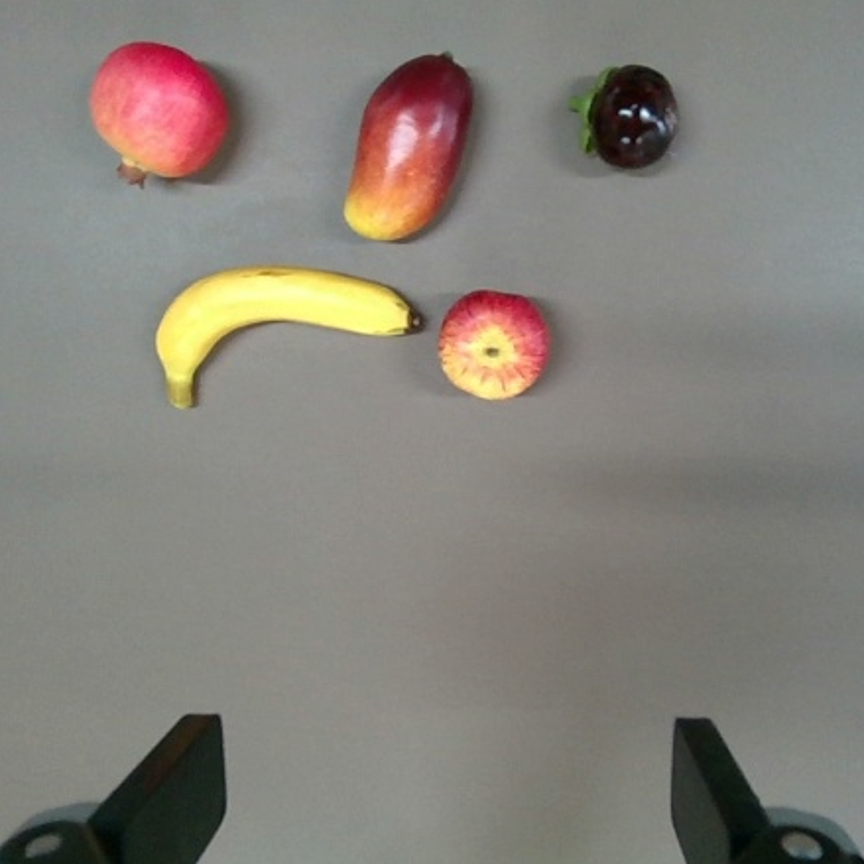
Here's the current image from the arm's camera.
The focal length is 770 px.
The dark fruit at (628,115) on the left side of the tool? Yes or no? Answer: No.
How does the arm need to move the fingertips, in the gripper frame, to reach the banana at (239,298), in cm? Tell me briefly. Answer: It needs 16.6 cm left, 14.7 cm up and 36.8 cm forward.
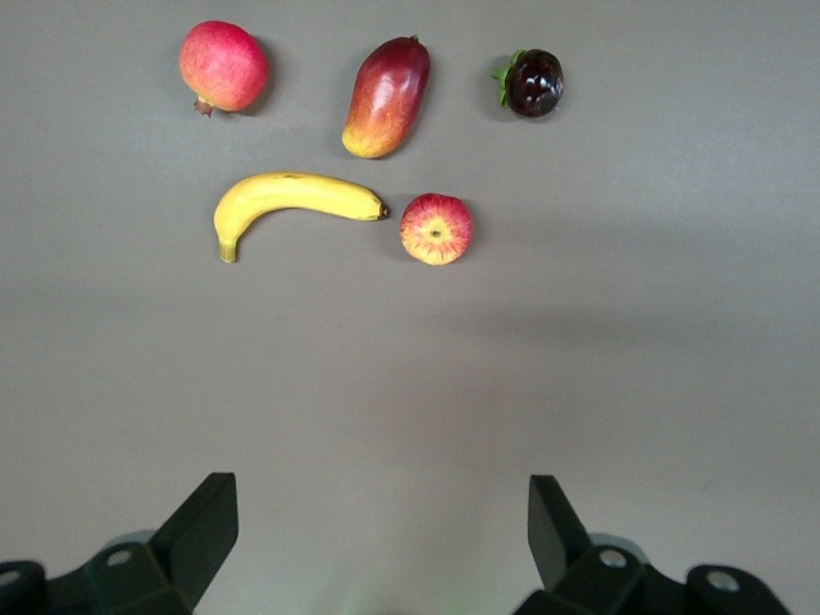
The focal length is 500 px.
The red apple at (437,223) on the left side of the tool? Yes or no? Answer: No.
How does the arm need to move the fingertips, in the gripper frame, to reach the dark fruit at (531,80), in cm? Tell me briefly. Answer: It needs 12.1 cm right, 25.5 cm up and 32.8 cm forward.
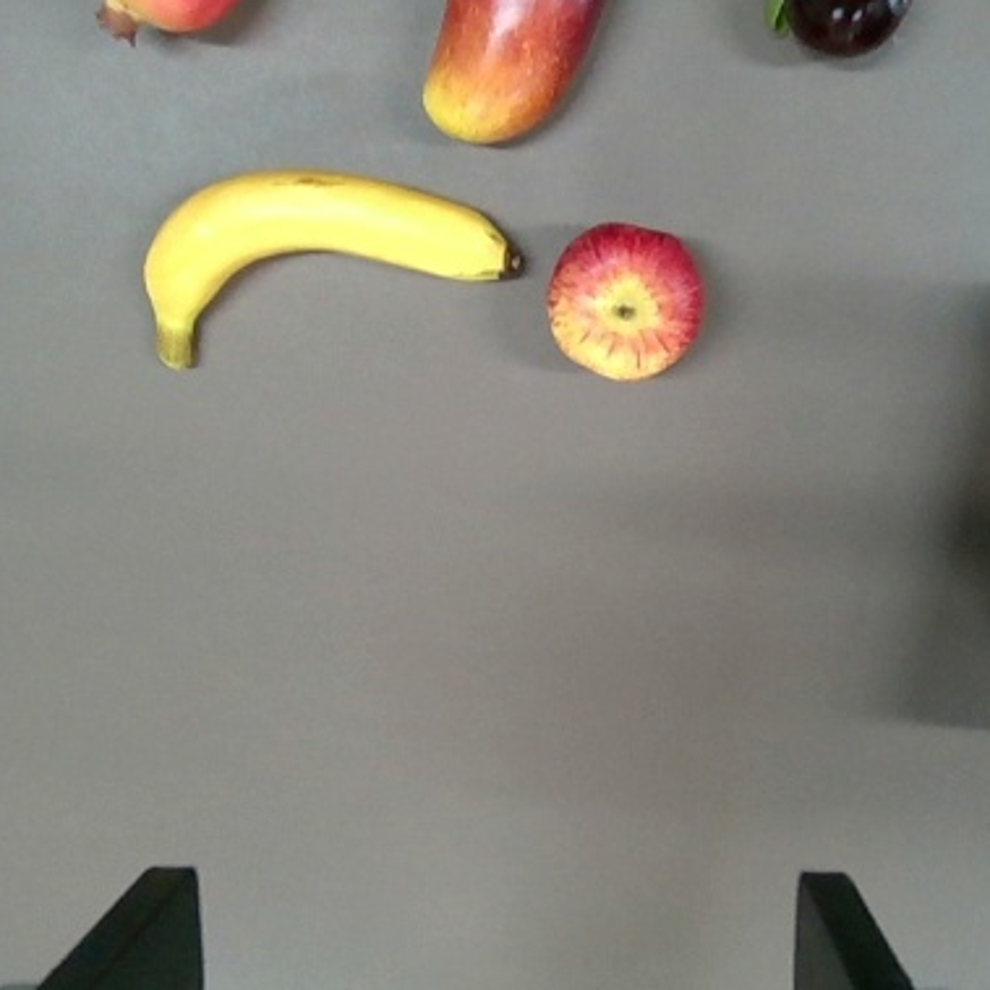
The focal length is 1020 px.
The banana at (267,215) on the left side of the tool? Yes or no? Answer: Yes.
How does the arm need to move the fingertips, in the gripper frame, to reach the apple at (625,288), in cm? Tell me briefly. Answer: It needs 3.9 cm right, 15.1 cm up and 31.1 cm forward.
